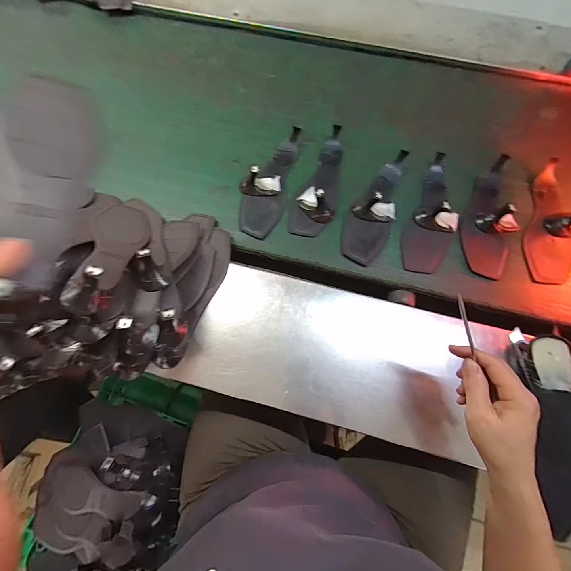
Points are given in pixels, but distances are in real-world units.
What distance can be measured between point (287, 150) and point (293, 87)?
0.635ft

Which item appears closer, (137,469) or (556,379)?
(556,379)

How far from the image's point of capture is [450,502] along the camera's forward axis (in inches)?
16.43

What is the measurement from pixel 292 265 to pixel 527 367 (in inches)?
14.75

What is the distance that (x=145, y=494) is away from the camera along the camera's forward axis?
46.5cm

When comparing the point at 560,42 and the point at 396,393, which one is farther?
the point at 560,42

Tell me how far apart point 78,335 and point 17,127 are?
0.753ft

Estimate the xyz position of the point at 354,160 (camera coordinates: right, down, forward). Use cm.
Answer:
(13.9, -25.1, 56.1)

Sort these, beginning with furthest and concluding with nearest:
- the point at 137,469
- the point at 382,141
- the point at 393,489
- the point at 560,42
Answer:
1. the point at 560,42
2. the point at 382,141
3. the point at 137,469
4. the point at 393,489

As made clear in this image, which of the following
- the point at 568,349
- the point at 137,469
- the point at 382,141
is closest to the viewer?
the point at 568,349

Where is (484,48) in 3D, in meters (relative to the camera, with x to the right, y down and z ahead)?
(0.479, -0.571, 0.675)

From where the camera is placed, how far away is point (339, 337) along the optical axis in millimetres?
429

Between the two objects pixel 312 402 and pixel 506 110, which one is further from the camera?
pixel 506 110

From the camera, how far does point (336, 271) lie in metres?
0.481

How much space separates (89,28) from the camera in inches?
26.66

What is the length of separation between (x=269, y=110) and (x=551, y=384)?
2.281ft

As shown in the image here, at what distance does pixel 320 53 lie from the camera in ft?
2.167

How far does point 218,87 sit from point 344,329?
1.975 ft

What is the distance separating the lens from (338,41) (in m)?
0.663

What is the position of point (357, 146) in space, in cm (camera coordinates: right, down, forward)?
(14.9, -28.5, 57.4)

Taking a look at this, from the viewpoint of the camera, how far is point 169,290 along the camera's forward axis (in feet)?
1.327

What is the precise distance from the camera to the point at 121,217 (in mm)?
461

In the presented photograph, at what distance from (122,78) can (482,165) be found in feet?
2.547
